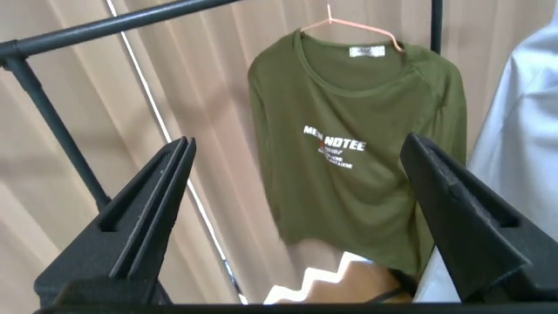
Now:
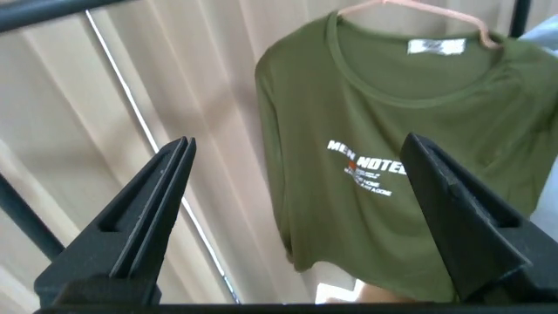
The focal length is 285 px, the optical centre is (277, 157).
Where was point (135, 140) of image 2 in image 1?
[151, 128]
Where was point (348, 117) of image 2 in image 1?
[312, 105]
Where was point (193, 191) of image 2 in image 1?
[196, 174]
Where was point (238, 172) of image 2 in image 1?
[233, 159]
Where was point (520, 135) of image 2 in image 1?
[428, 114]
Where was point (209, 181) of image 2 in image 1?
[209, 166]
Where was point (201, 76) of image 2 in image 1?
[204, 78]
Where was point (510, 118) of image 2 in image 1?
[420, 101]
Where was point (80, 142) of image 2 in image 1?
[107, 128]
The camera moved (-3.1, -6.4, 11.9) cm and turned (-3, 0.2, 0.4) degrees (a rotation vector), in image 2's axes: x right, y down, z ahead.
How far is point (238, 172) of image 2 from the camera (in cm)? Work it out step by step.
In image 1: (233, 159)
Lens distortion: small
Corrected for the turn = (233, 159) rotated by (3, -0.2, -0.4) degrees = (232, 144)
Disparity in y = 144 - 172 = -28 px
Pixels from centre = 144 - 157 = -13 px
Depth = (focal length * move down - pixels from centre * move ahead) / disparity = (285 * (-6.4) - (-13) * 11.9) / (-28) = (-1824 - (-154.7)) / (-28) = -1669.3 / (-28) = 59.6 cm
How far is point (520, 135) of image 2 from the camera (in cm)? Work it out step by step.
In image 1: (428, 114)
Lens distortion: small
Corrected for the turn = (428, 114) rotated by (3, -0.2, -0.4) degrees = (428, 98)
Disparity in x = 428 - 520 = -92 px
Pixels from centre = 428 - 277 = 151 px
Depth = (focal length * move right - pixels from centre * move ahead) / disparity = (285 * (-3.1) - 151 * 11.9) / (-92) = (-883.5 - 1796.9) / (-92) = -2680.4 / (-92) = 29.1 cm
